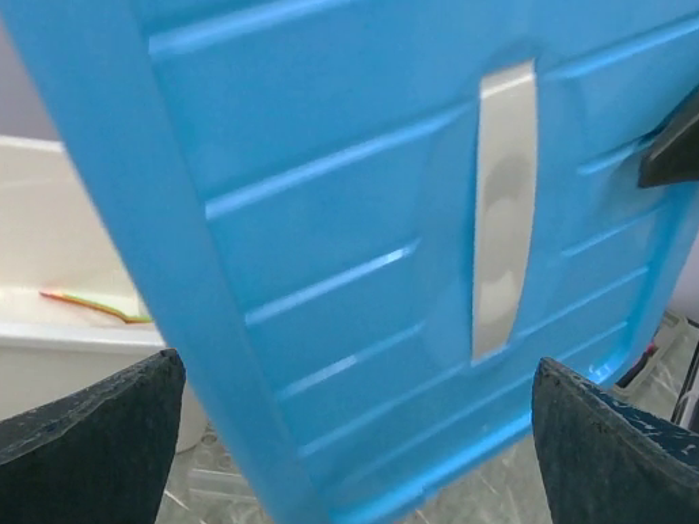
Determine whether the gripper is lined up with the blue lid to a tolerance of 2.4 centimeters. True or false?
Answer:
False.
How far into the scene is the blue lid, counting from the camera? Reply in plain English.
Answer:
Looking through the camera, the blue lid is about 14.1 centimeters away.
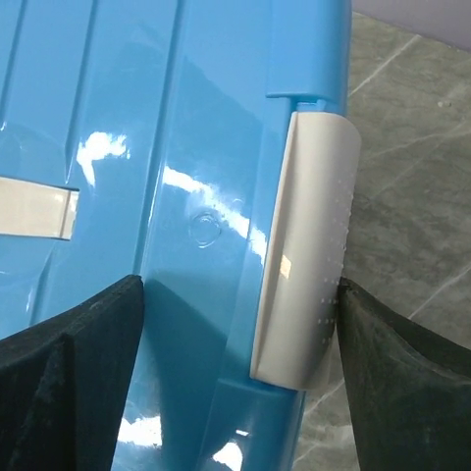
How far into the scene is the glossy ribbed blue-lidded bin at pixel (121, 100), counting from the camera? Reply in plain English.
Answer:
Looking through the camera, the glossy ribbed blue-lidded bin is about 16.7 centimeters away.
